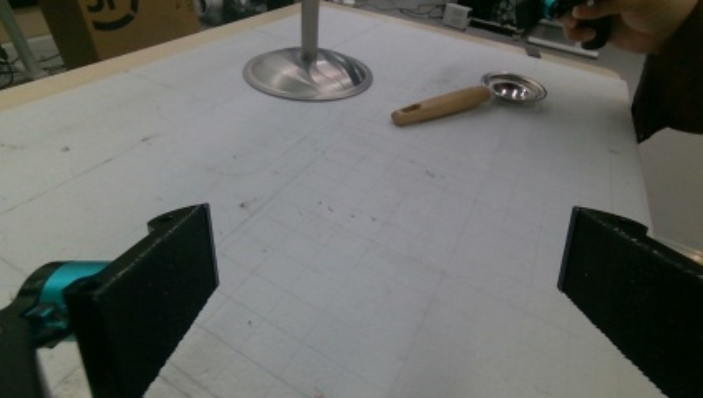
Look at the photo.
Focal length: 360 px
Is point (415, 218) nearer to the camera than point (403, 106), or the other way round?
Point (415, 218).
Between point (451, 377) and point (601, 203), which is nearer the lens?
Point (451, 377).
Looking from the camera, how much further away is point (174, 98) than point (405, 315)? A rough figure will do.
Approximately 167 mm.
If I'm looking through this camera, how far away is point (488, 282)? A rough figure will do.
Approximately 217 mm.
